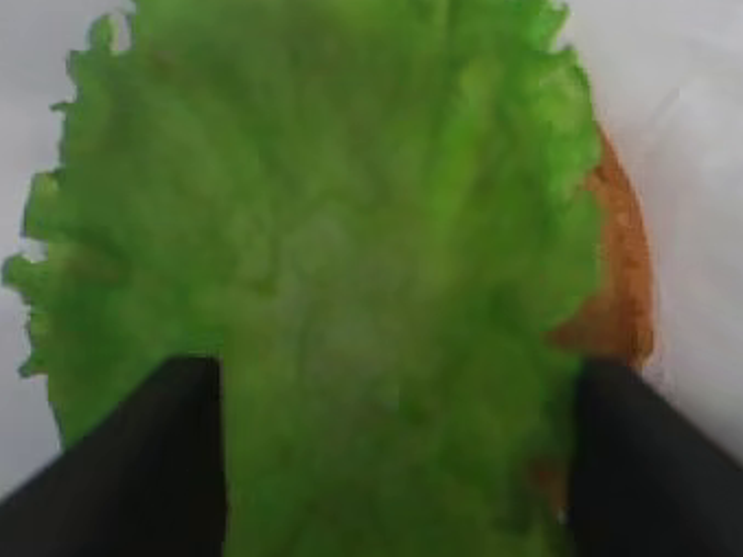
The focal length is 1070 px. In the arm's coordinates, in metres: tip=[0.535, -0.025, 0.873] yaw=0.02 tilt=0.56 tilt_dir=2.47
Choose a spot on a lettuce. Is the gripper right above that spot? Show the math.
Lettuce: at (321, 292)
Where the gripper would land: (484, 371)
Error right in the picture ~ -0.026 m
Error up in the picture ~ 0.009 m
Picture right, in the arm's axes = (cos(yaw), sin(yaw)) = (cos(0.02), sin(0.02)) = (1.000, 0.020)
Picture up, in the arm's axes = (-sin(yaw), cos(yaw)) = (-0.020, 1.000)
Move = error right * picture right + error up * picture up = -0.026 * (1.000, 0.020) + 0.009 * (-0.020, 1.000) = (-0.026, 0.008) m
Goal = tip + move = (0.535, -0.025) + (-0.026, 0.008) = (0.509, -0.017) m
Length of the move = sqrt((-0.026)**2 + 0.008**2) = 0.027 m
Lined up (within 0.02 m)? 0.027 >= 0.02, so no
